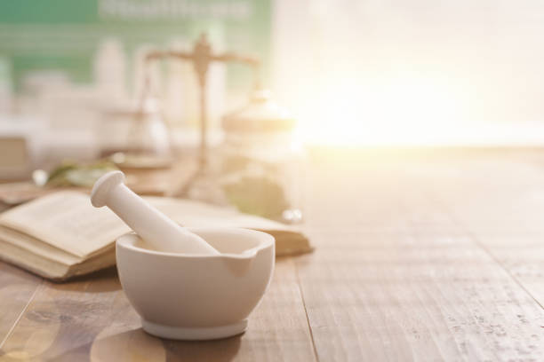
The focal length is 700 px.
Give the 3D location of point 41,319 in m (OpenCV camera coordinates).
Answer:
(-0.24, 0.14, 0.72)

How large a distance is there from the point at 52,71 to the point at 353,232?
2198 millimetres

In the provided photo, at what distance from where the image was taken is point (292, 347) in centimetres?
64

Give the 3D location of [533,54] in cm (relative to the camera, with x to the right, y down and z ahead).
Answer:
(118, -57, 316)

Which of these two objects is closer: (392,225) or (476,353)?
(476,353)

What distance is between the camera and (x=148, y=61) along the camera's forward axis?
5.17 ft

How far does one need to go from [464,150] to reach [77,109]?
1.62 metres

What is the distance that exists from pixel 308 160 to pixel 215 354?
2080 millimetres

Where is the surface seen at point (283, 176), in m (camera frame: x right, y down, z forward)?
(0.02, -0.01, 1.26)

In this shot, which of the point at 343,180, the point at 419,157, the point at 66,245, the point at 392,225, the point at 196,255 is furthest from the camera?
the point at 419,157

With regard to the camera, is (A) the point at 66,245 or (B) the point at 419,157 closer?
(A) the point at 66,245

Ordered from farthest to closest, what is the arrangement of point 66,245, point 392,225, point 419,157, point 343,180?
point 419,157 > point 343,180 > point 392,225 > point 66,245

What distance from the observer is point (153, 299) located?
2.12 ft

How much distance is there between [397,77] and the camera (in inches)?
123

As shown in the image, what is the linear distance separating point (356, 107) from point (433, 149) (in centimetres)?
50

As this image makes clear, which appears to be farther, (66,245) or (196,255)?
(66,245)

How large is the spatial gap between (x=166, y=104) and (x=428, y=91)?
1.17 metres

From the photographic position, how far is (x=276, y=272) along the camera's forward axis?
0.91 metres

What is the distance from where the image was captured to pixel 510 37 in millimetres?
3125

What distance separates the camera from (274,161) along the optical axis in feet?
4.07

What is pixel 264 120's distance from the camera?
119cm

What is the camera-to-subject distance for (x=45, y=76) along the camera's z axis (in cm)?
300

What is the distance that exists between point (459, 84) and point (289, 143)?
2.10m
